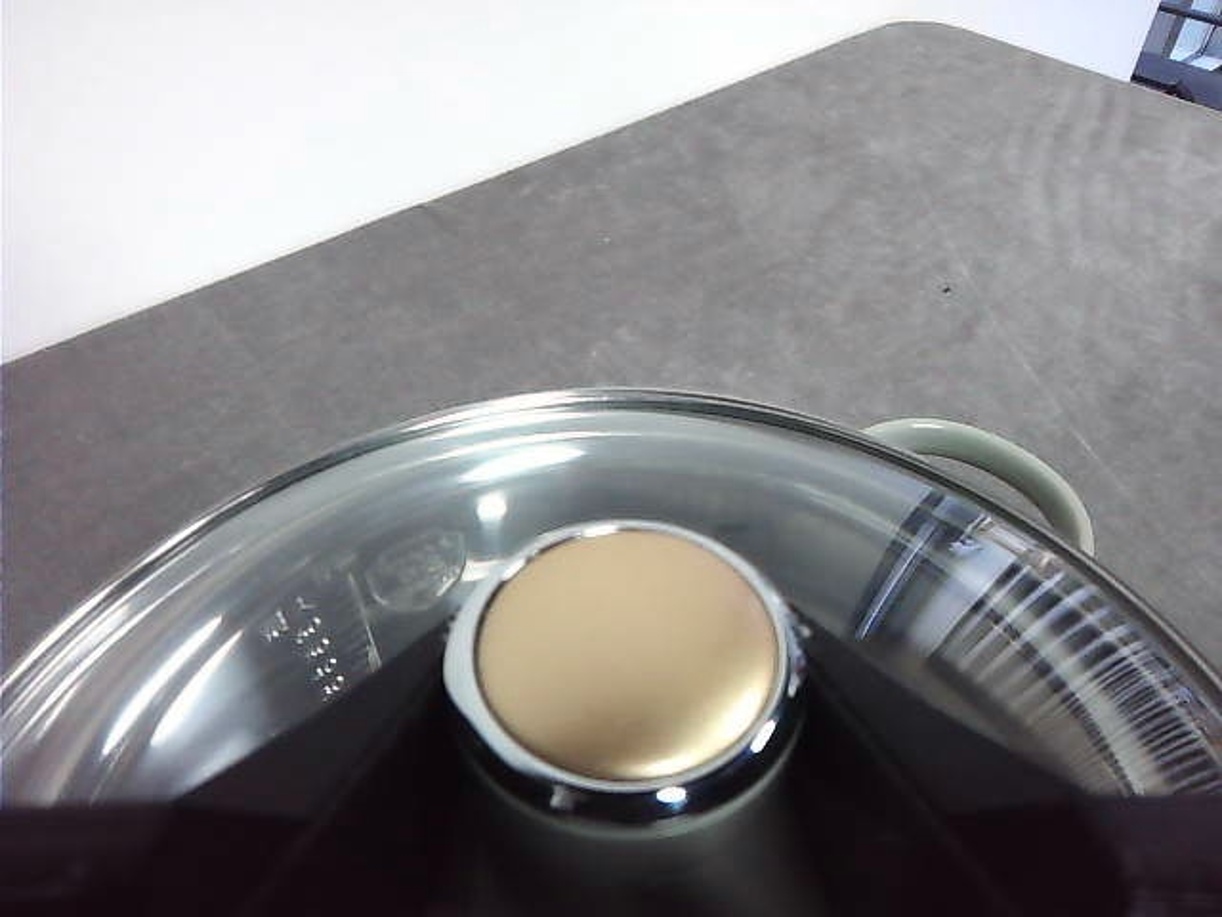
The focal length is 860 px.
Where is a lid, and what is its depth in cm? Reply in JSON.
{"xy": [791, 524], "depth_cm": 17.4}
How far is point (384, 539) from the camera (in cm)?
17.2
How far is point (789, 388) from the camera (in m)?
0.45
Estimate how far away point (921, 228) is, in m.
0.56
